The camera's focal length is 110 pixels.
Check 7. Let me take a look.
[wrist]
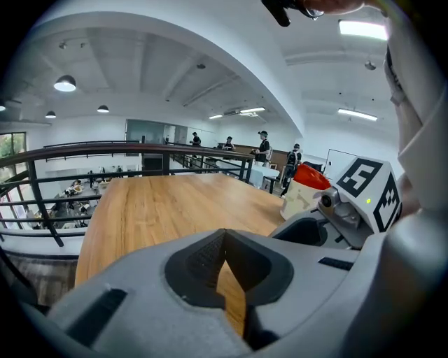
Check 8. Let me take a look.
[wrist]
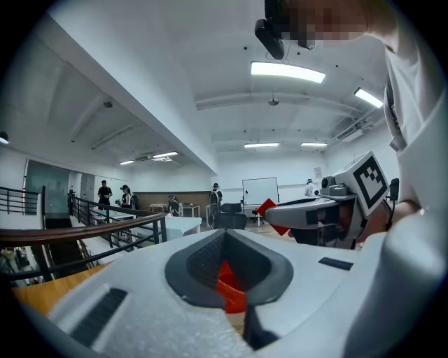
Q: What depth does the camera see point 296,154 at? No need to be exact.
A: Seen from the camera, point 296,154 lies at a depth of 480 centimeters.
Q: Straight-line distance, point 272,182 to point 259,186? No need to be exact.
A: From point 272,182 to point 259,186 it is 48 centimeters.
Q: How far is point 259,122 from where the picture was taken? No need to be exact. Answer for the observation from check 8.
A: Seen from the camera, point 259,122 lies at a depth of 330 centimeters.
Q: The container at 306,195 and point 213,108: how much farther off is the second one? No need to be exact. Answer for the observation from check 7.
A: Relative to the camera, point 213,108 is deeper than the container at 306,195 by 534 centimeters.
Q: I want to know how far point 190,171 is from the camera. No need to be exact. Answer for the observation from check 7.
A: The camera sees point 190,171 at a depth of 108 centimeters.
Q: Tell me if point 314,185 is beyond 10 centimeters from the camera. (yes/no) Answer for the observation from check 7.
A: Yes.
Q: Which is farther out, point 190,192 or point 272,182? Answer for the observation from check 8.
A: Of point 190,192 and point 272,182, the more distant from the viewpoint is point 190,192.
